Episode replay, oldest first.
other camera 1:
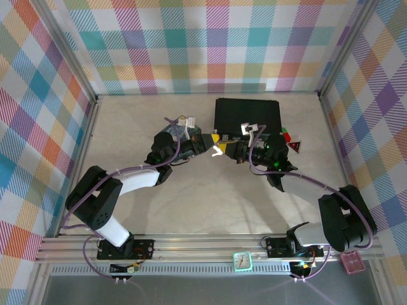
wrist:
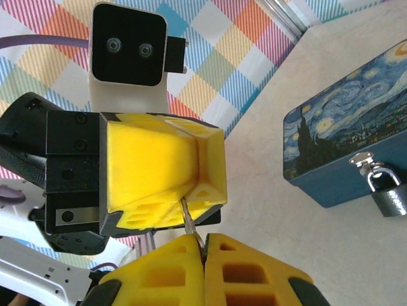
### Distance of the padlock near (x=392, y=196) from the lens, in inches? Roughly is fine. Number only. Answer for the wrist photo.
10

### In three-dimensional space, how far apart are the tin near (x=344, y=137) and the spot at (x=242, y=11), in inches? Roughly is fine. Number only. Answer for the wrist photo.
23

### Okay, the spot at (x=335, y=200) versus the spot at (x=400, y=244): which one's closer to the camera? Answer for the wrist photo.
spot at (x=400, y=244)

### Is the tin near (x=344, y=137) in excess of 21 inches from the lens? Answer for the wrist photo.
Nope

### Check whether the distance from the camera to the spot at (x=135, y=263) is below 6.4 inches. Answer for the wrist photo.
Yep

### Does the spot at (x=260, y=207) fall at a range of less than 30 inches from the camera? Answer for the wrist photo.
Yep

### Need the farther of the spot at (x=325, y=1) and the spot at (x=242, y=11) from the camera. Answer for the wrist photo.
spot at (x=242, y=11)

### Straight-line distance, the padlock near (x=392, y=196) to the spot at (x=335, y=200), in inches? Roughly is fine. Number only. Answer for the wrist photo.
3

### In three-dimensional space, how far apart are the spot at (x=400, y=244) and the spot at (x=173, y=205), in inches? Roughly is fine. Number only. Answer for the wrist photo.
10

